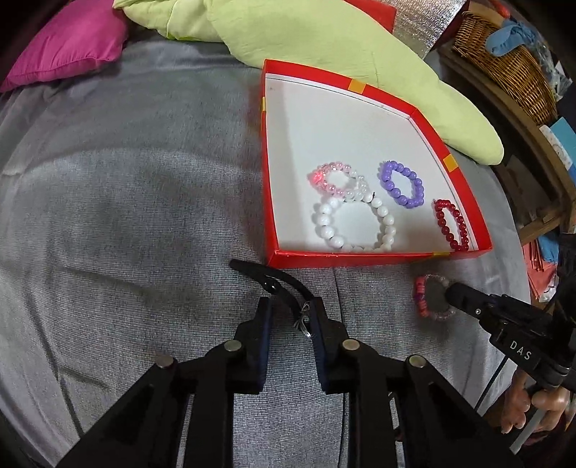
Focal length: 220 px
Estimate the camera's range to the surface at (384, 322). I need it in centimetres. 14.3 cm from the camera.
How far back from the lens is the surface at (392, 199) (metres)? 0.189 m from the camera.
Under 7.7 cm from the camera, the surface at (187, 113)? No.
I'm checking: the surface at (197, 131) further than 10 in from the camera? No.
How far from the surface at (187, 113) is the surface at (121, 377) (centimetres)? Roughly 23.2 cm.
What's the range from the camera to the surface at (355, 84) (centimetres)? 24.7 cm or so.
